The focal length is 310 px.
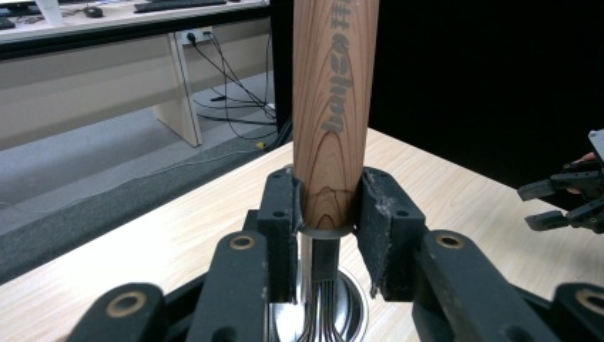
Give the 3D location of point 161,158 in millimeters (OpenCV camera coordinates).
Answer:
(-725, -60, 1607)

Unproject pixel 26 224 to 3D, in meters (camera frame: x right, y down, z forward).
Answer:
(-1.081, 0.213, 1.206)

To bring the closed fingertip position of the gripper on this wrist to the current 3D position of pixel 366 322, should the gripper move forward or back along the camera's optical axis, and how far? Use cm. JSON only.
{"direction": "forward", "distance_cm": 24.8}

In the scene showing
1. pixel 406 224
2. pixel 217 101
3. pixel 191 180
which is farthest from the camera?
pixel 217 101

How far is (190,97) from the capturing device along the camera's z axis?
5.104 ft

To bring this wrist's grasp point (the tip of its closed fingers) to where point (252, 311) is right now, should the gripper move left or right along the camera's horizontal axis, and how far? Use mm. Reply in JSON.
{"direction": "left", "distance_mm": 19}

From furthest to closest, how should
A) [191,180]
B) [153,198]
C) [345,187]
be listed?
[191,180] → [153,198] → [345,187]

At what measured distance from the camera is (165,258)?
0.43 metres

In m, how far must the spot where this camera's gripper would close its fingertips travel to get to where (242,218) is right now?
0.40

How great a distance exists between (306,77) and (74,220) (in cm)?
148.3

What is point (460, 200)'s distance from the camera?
1.785 feet

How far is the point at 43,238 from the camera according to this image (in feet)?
3.79

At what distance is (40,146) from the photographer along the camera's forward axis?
5.451 feet

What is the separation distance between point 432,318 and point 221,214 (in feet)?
1.52

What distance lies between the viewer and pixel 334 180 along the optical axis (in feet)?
0.31

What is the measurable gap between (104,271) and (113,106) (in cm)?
113.0

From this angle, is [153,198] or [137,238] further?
[153,198]

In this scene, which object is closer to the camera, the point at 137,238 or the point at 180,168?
the point at 137,238

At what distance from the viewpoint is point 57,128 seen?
3.926 feet

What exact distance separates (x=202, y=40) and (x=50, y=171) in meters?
0.97

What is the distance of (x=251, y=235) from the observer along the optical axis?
0.07 metres

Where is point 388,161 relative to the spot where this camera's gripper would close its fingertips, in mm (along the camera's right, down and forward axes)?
(169, -24, 521)

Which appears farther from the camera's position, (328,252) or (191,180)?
(191,180)

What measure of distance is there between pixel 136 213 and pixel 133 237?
94.0 cm

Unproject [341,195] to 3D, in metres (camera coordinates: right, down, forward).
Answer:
(0.013, 0.008, 0.097)

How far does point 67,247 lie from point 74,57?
2.318ft

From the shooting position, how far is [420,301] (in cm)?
7.2
